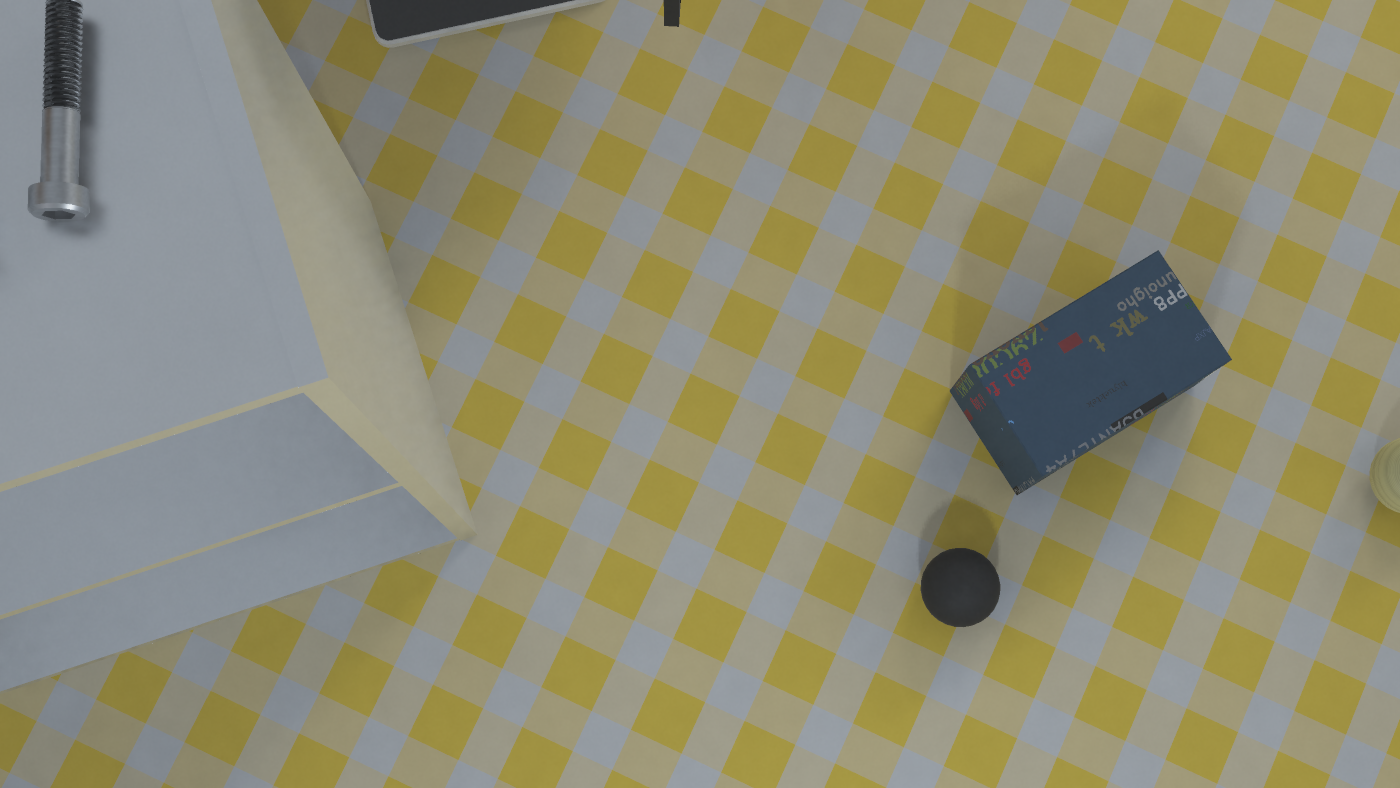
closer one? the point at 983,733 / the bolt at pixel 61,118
the bolt at pixel 61,118
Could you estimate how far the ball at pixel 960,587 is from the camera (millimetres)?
~999 mm
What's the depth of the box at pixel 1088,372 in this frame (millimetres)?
~987 mm
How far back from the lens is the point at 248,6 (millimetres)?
~742 mm
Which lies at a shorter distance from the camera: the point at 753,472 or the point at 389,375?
the point at 389,375
